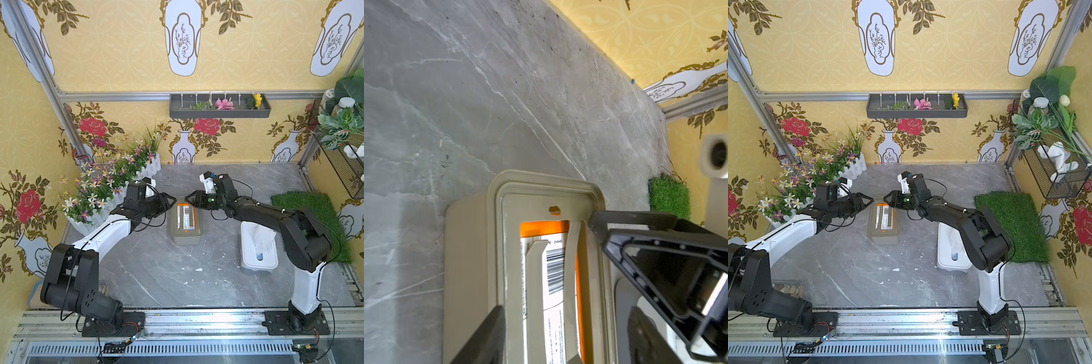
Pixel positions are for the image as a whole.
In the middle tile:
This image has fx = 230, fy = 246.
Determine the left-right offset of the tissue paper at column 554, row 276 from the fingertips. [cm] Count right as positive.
-0.7
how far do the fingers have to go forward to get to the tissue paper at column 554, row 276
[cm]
7.2
